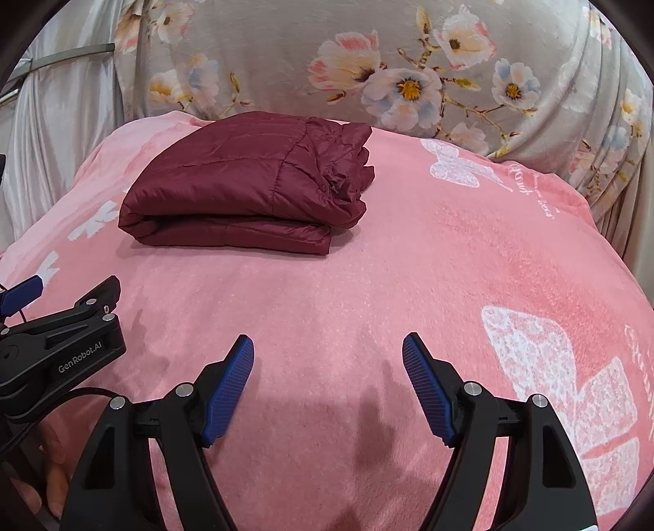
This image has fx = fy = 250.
Quick one: the point at 356,375 nearer the lens than the point at 403,419?
Answer: No
how about the point at 437,413, is it farther than 2 inches from the camera
Answer: Yes
distance camera the point at 372,78
I need it in inches. A rough figure will do. Number only.
Answer: 19
Kindly provide the distance between the point at 419,206 and the point at 372,78. I need it in inches. A rough figure will do. Number only.
Answer: 17
Is it more than 7 inches from the camera to the point at 419,206?
Answer: Yes
Need depth of the point at 283,328 from the camera. I need it in inches. A rough figure will do. Number only.
Answer: 6
How much is the distance from the point at 356,375 to the point at 283,328 (inches)? A rough figure will do. Number only.
Answer: 2
Not the pixel distance, the real one: how far is the point at 437,413 from the point at 403,419 (inches)? A rough figure will do. Number only.
Answer: 2
